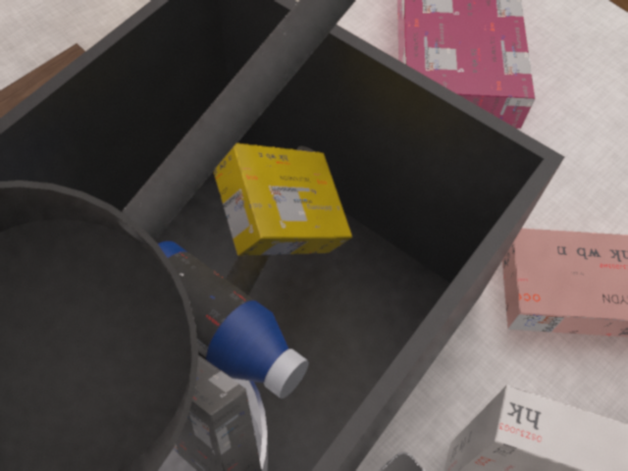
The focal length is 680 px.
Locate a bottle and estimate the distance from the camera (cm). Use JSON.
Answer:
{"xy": [235, 328], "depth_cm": 44.3}

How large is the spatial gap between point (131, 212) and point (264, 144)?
0.346 meters

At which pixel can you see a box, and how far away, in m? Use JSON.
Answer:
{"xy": [280, 201], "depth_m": 0.465}

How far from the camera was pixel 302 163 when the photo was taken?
1.635 feet

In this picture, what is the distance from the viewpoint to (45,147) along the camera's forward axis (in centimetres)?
47.3

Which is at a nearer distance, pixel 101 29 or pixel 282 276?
pixel 282 276

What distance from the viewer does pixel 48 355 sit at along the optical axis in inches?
15.94

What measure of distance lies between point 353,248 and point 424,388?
14.4 centimetres

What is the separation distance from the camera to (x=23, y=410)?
399 mm

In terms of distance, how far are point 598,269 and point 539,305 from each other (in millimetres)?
68

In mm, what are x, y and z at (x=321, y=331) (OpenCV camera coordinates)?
(7, 85, 604)

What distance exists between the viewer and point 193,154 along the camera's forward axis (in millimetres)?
332

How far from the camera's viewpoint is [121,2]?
793 mm

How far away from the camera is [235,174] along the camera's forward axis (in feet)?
1.505

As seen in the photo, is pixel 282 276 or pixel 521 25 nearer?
pixel 282 276

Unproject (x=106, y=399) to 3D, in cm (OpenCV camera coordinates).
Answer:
(-12.4, 9.8, 40.6)

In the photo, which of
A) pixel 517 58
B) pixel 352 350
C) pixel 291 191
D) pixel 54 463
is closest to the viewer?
pixel 54 463

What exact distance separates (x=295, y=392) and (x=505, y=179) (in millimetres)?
250

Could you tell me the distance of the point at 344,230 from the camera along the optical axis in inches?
19.52
